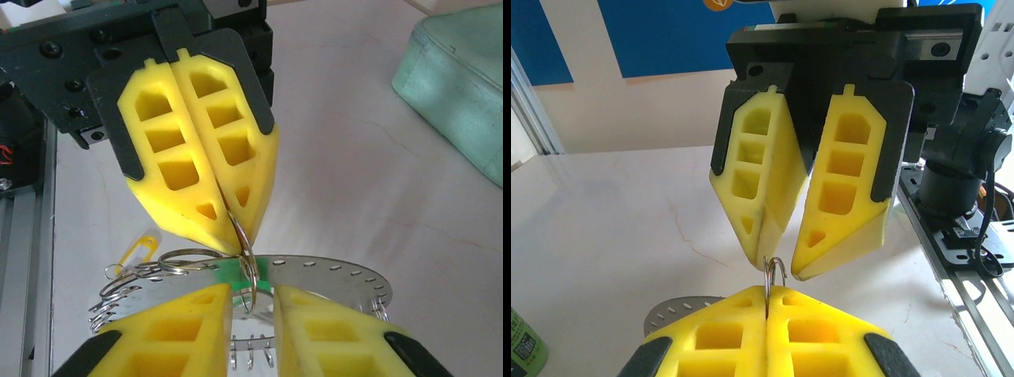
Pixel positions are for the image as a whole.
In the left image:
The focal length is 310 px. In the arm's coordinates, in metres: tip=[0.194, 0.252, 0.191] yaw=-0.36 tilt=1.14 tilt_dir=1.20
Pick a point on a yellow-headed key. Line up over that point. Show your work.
Yellow-headed key: at (140, 246)
Going straight down, the gripper lands at: (253, 302)
Gap right in the picture ≈ -0.107 m
Gap up in the picture ≈ 0.110 m
Picture right, in the arm's axes = (cos(yaw), sin(yaw)) = (cos(-0.36), sin(-0.36)) = (0.936, -0.352)
Picture up, in the arm's axes = (-sin(yaw), cos(yaw)) = (0.352, 0.936)
Move = gap right × picture right + gap up × picture up = -0.107 × (0.936, -0.352) + 0.110 × (0.352, 0.936) = (-0.061, 0.141) m
Target = tip + move = (0.194, 0.252) + (-0.061, 0.141) = (0.133, 0.393) m
Length of the move = √((-0.061)² + 0.141²) = 0.154 m
Lined up before moving (within 0.02 m)? 0.154 ≥ 0.02, so no
